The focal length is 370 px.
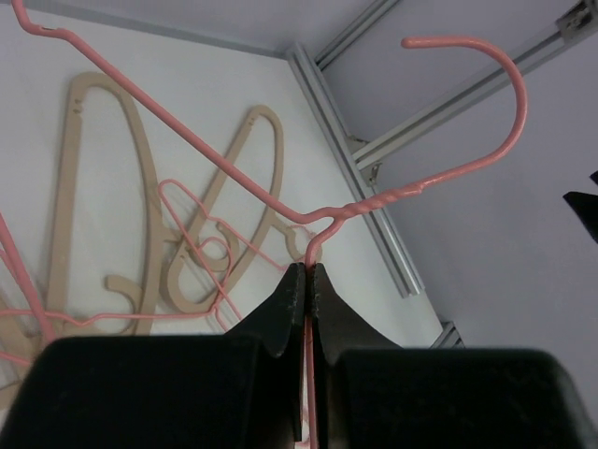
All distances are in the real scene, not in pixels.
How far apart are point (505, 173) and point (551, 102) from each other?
14.8cm

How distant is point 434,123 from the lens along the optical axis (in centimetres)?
65.6

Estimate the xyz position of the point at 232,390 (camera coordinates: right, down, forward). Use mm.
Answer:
(-6, 15, 33)

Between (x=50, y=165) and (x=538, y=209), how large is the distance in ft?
2.651

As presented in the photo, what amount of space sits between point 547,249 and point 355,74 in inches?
22.86

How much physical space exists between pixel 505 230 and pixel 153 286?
691mm

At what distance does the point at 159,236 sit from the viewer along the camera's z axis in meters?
0.445

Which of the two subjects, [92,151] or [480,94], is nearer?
[92,151]

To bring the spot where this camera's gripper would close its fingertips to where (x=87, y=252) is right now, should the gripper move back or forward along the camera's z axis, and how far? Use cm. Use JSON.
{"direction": "forward", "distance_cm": 24.1}

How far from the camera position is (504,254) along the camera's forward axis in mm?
775

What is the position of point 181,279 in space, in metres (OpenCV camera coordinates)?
(-0.152, 0.067, 0.452)

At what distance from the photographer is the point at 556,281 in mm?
723

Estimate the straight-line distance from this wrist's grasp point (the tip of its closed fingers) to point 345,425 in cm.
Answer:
11.3

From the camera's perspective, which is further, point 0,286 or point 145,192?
point 145,192

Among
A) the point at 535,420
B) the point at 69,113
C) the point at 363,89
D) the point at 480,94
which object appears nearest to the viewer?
the point at 535,420

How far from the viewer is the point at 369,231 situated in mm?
784

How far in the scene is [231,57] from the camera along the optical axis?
26.97 inches

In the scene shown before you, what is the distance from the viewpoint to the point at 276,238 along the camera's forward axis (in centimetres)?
58.9

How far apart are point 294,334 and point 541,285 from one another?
82.9 cm

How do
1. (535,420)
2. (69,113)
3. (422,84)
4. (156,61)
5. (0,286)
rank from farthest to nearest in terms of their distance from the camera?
(422,84) → (156,61) → (69,113) → (0,286) → (535,420)

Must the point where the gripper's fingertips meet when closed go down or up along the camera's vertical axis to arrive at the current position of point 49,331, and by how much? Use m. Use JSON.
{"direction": "down", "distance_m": 0.080}

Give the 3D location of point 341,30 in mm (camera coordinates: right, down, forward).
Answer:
(89, -461, 859)

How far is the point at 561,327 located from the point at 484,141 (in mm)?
411

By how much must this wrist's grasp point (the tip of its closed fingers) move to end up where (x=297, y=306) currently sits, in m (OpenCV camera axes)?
(-0.003, 0.003, -0.049)

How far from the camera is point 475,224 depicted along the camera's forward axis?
79.9 centimetres

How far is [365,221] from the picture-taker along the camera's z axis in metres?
0.787

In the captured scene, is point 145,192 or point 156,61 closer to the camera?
point 145,192
